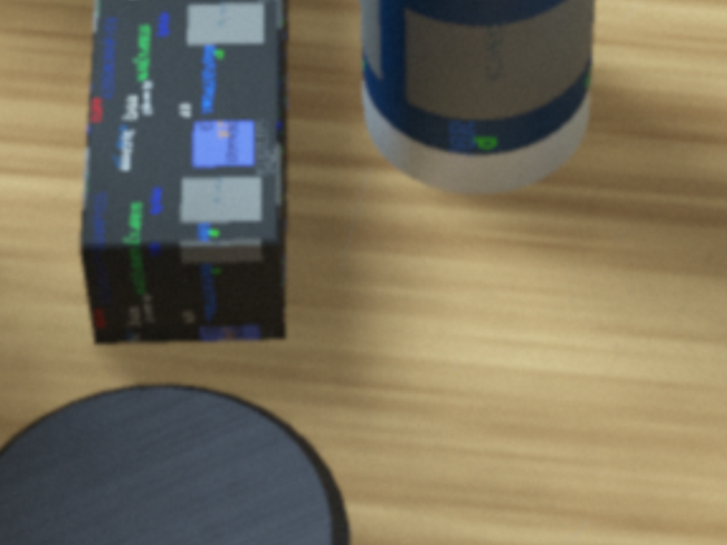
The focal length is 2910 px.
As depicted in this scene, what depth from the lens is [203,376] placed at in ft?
2.246

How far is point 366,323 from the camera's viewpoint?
2.273 feet

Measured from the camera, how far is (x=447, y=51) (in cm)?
67.6

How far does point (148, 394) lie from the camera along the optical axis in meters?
0.639
